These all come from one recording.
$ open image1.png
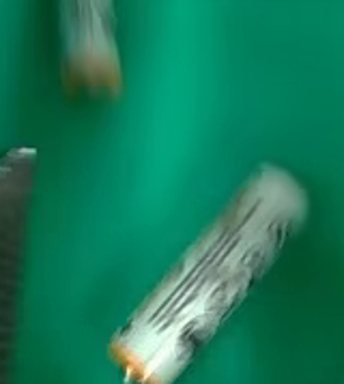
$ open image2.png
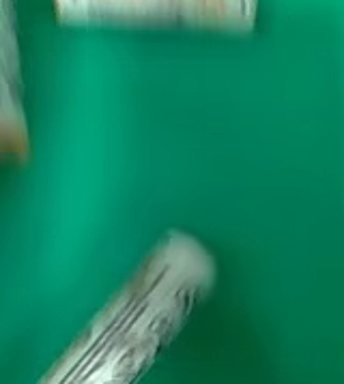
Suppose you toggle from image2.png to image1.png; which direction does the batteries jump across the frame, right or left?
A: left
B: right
B: right
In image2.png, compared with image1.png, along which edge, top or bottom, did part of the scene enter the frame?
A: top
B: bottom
A: top
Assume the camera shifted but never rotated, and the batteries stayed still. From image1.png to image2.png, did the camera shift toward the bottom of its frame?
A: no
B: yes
A: no
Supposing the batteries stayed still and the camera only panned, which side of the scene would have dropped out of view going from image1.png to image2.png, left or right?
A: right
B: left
B: left
